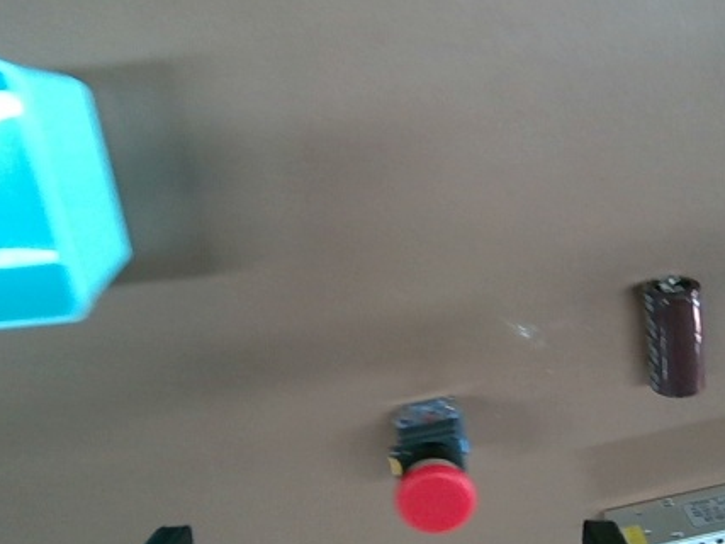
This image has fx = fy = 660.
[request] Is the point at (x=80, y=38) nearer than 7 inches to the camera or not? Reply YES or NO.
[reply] NO
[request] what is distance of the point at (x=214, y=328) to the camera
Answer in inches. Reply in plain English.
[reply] Measured from the camera, the point at (x=214, y=328) is 15 inches away.
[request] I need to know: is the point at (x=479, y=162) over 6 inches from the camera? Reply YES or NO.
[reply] YES
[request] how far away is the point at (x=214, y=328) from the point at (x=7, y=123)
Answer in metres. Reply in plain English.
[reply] Measured point to point, the point at (x=7, y=123) and the point at (x=214, y=328) are 0.14 metres apart.
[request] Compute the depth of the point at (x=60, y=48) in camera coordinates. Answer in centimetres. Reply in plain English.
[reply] The distance between the lens and the point at (x=60, y=48) is 33 centimetres.
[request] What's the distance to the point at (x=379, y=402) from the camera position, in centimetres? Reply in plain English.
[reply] The camera is separated from the point at (x=379, y=402) by 38 centimetres.
